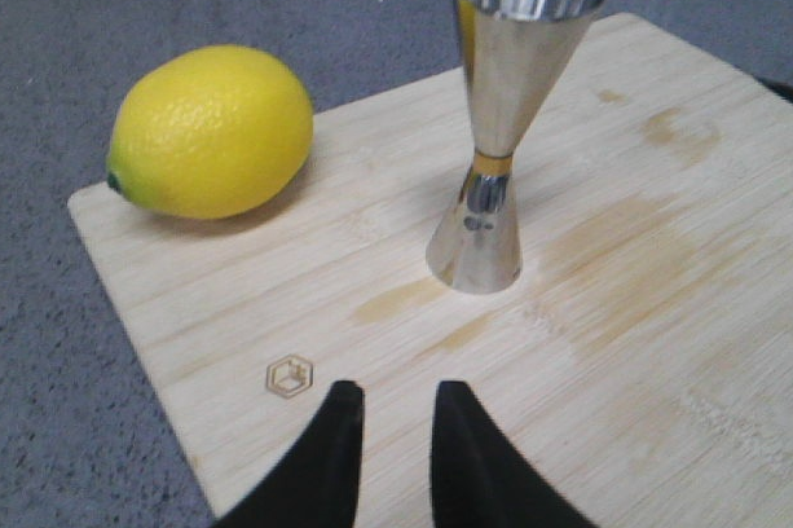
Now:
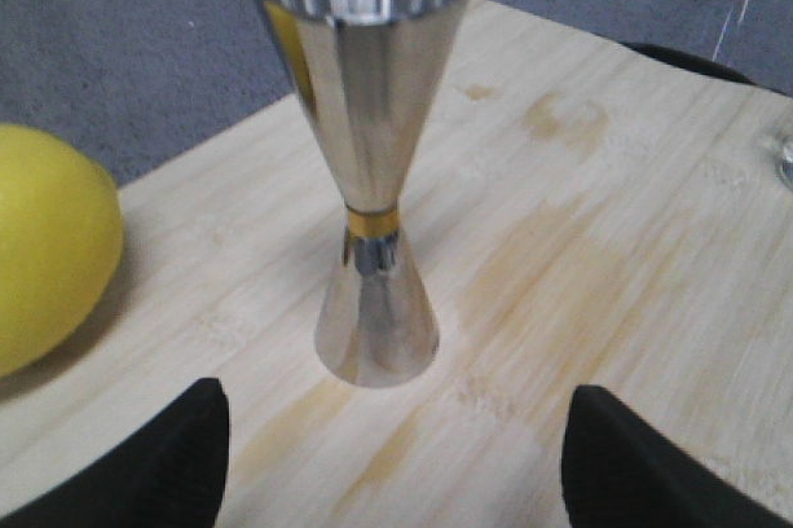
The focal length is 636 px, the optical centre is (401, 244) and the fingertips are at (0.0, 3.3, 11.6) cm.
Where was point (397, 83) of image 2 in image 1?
[532, 64]
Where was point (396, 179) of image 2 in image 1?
[515, 136]
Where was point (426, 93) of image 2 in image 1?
[551, 76]
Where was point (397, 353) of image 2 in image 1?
[485, 271]
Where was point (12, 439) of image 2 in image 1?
[213, 260]
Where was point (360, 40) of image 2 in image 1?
[513, 30]
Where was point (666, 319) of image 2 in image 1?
[712, 301]
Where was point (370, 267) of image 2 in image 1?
[480, 198]
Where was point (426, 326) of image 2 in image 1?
[513, 259]
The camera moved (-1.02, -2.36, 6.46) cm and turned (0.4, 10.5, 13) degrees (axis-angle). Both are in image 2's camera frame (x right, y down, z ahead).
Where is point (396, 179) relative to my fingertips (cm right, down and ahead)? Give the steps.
Match in image 1: (515, 136)
Lens distortion: small
Without the rotation = (515, 136) rotated by (-0.4, -10.5, -13) degrees = (372, 132)
Disparity in y = 132 - 179 = -47 px
Pixels from centre = 132 - 244 = -112 px
Depth = (focal length × move down - pixels from centre × move ahead) / disparity = (636 × (-2.36) - (-112) × 6.46) / (-47) = (-1500.96 - (-723.52)) / (-47) = -777.44 / (-47) = 16.5 cm
Right of the camera = (x - centre x) × depth / focal length = (396 - 401) × 16.5 / 636 = -0.1 cm
Down from the camera = (y - centre y) × depth / focal length = (179 - 244) × 16.5 / 636 = -1.7 cm
From the fingertips = (right, down, depth) - fingertips = (-0.1, -1.7, 16.5) - (0.0, 3.3, 11.6) = (-0.1, -5.0, 4.9) cm
Between the fingers? no
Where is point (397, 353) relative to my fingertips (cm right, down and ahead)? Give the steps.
Match in image 1: (485, 271)
Lens distortion: small
Without the rotation = (485, 271) rotated by (-0.4, -10.5, -13) degrees = (373, 269)
Disparity in y = 269 - 353 = -84 px
Pixels from centre = 269 - 244 = 25 px
Depth = (focal length × move down - pixels from centre × move ahead) / disparity = (636 × (-2.36) - 25 × 6.46) / (-84) = (-1500.96 - 161.5) / (-84) = -1662.46 / (-84) = 19.8 cm
Right of the camera = (x - centre x) × depth / focal length = (397 - 401) × 19.8 / 636 = -0.1 cm
Down from the camera = (y - centre y) × depth / focal length = (353 - 244) × 19.8 / 636 = 3.4 cm
From the fingertips = (right, down, depth) - fingertips = (-0.1, 3.4, 19.8) - (0.0, 3.3, 11.6) = (-0.1, 0.1, 8.2) cm
Between the fingers? no
